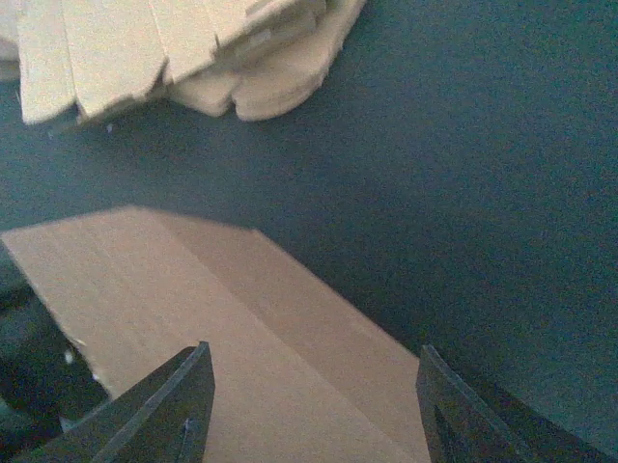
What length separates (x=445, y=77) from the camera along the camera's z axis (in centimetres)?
27.7

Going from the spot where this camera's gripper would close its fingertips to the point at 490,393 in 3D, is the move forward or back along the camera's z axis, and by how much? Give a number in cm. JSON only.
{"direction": "back", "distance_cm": 3.0}

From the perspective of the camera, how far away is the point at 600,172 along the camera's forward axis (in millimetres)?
232

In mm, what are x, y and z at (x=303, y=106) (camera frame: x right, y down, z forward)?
(-1, -102, 306)

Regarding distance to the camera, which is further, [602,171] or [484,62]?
[484,62]

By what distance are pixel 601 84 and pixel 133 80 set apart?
353 millimetres

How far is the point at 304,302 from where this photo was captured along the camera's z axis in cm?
21.6

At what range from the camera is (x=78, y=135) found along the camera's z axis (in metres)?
0.378

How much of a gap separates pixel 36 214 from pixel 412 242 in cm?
35.5

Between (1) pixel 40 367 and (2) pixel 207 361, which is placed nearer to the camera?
(2) pixel 207 361

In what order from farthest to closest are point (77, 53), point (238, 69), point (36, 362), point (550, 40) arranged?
point (77, 53), point (238, 69), point (550, 40), point (36, 362)

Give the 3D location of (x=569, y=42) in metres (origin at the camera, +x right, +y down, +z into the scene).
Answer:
(0.182, -0.131, 0.257)

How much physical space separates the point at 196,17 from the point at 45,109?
0.515 feet

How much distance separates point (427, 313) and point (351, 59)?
0.678 feet

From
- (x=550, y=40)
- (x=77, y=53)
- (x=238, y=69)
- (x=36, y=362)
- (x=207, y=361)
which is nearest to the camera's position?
(x=207, y=361)

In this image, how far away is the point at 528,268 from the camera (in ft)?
0.755

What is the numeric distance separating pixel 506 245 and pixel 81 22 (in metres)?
0.432

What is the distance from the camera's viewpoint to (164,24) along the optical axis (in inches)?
13.70

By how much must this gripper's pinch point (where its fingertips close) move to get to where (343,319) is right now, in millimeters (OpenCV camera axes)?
(20, 18, 127)

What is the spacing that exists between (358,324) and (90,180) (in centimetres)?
28.9

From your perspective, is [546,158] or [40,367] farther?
[546,158]

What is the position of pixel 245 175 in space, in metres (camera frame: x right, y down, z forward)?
(-0.048, -0.047, 0.307)

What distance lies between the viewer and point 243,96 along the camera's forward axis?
0.979 feet

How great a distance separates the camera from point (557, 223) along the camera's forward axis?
0.760 feet

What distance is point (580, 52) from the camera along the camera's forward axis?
253 mm

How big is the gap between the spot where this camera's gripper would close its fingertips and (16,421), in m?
0.119

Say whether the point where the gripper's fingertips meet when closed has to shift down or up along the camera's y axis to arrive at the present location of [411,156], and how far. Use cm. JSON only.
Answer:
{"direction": "up", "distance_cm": 8.8}
